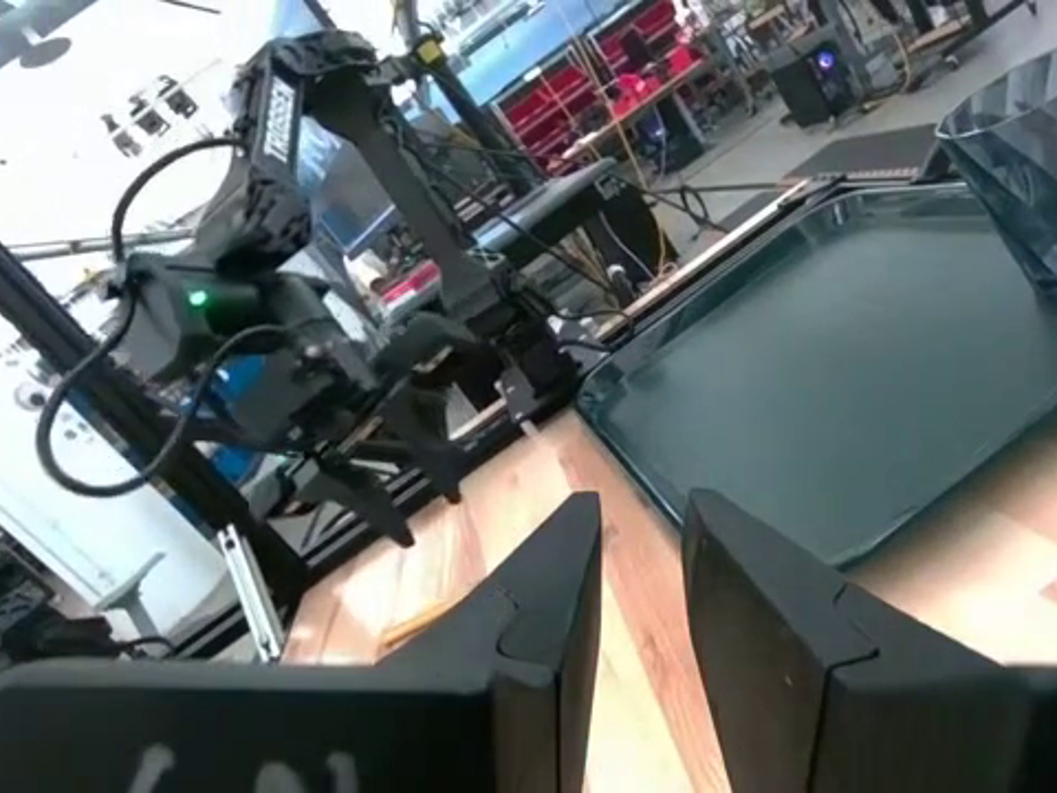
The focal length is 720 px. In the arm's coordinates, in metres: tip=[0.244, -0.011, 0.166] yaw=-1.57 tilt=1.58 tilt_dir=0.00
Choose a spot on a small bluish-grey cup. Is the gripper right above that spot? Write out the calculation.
Small bluish-grey cup: pixel (1042, 144)
Where the gripper would land: below the picture
Error right in the picture: about 0.221 m
Error up in the picture: about 0.292 m
Picture right, in the arm's axes = (cos(yaw), sin(yaw)) = (cos(-1.57), sin(-1.57)) = (0.001, -1.000)
Picture up, in the arm's axes = (-sin(yaw), cos(yaw)) = (1.000, 0.001)
Move = error right * picture right + error up * picture up = 0.221 * (0.001, -1.000) + 0.292 * (1.000, 0.001) = (0.292, -0.221) m
Target = tip + move = (0.244, -0.011) + (0.292, -0.221) = (0.536, -0.232) m
Distance to move = sqrt(0.292^2 + (-0.221)^2) = 0.366 m
Lined up (within 0.02 m)? 0.366 >= 0.02, so no
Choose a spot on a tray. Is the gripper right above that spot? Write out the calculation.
Tray: pixel (866, 355)
Where the gripper would land: below the picture
Error right in the picture: about 0.109 m
Error up in the picture: about 0.374 m
Picture right, in the arm's axes = (cos(yaw), sin(yaw)) = (cos(-1.57), sin(-1.57)) = (0.001, -1.000)
Picture up, in the arm's axes = (-sin(yaw), cos(yaw)) = (1.000, 0.001)
Move = error right * picture right + error up * picture up = 0.109 * (0.001, -1.000) + 0.374 * (1.000, 0.001) = (0.374, -0.109) m
Target = tip + move = (0.244, -0.011) + (0.374, -0.109) = (0.618, -0.120) m
Distance to move = sqrt(0.374^2 + (-0.109)^2) = 0.390 m
Lined up (within 0.02 m)? 0.390 >= 0.02, so no
